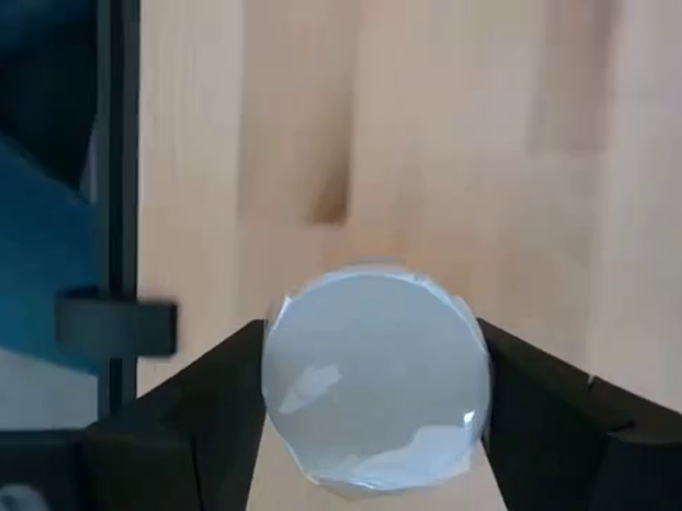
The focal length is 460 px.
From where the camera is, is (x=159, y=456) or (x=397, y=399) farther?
(x=397, y=399)

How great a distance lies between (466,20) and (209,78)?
10.2cm

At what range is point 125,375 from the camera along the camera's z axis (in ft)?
0.655

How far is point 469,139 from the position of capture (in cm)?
17.6

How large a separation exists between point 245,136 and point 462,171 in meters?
0.087

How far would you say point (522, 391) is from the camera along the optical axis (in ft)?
0.260

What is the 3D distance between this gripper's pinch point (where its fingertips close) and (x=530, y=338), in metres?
0.100

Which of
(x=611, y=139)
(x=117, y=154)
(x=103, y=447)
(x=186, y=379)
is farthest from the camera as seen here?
(x=117, y=154)

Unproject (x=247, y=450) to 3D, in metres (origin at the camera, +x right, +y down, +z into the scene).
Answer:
(-0.018, 0.037, 0.085)

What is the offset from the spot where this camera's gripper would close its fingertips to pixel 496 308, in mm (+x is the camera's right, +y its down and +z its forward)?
(55, 2, 72)

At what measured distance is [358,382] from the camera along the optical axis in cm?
9.0

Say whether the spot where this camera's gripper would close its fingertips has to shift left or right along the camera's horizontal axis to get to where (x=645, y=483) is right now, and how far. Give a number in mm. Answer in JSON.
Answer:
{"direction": "right", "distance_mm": 30}

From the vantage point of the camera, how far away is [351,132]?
0.592ft

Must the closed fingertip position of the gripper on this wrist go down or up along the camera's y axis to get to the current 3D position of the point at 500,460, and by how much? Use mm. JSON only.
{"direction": "down", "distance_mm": 19}

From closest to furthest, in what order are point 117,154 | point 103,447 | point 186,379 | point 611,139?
point 103,447, point 186,379, point 611,139, point 117,154

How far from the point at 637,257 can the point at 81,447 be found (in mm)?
191

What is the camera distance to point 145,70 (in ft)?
0.613

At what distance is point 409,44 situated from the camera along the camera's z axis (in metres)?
0.175

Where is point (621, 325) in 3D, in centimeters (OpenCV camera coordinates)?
(10.5, 2.6, 17.7)

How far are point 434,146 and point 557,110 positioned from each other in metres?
0.046

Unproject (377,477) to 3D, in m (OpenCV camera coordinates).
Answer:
(0.007, 0.044, 0.091)

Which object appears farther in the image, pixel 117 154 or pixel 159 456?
pixel 117 154

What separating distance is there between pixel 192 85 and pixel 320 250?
0.086 meters

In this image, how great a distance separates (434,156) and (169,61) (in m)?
0.114

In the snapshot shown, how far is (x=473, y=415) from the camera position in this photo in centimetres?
9.0

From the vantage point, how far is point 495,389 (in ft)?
0.289

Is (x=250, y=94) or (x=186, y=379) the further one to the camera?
(x=250, y=94)
